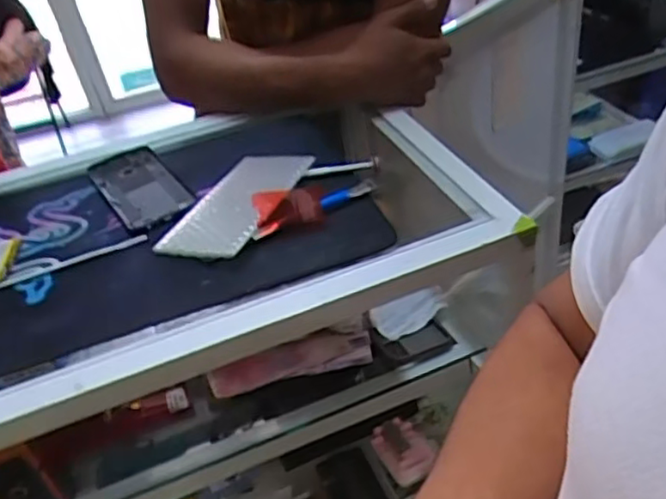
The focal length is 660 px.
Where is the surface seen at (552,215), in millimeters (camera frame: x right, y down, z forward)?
(505, -79, 1487)

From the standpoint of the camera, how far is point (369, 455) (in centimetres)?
93.7

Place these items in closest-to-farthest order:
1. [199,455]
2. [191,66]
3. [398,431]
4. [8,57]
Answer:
[199,455], [191,66], [398,431], [8,57]

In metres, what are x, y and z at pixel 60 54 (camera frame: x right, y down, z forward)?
(-0.842, -0.604, 2.091)

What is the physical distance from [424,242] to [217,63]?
1.139 ft

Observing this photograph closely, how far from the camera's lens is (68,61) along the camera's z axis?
212.7 centimetres

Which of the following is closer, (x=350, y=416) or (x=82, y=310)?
(x=82, y=310)

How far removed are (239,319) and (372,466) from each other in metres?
0.49

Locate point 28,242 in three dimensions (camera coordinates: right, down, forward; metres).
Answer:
(-0.287, -0.006, 0.637)

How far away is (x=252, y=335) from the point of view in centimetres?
51.6

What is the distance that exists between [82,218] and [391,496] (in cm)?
53.3

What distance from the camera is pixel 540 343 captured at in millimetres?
393

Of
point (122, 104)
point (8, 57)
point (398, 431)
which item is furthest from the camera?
point (122, 104)

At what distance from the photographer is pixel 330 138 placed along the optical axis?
81.2 centimetres

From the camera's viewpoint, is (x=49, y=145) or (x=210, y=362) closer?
(x=210, y=362)

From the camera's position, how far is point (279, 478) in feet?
3.07

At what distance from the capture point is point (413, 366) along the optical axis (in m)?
0.71

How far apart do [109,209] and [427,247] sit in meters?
0.32

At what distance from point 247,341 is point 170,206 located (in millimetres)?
192

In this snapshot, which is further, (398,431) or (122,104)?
(122,104)

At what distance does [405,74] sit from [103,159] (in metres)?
0.35

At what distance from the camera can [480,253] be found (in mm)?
558

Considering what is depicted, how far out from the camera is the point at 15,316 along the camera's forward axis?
558 mm
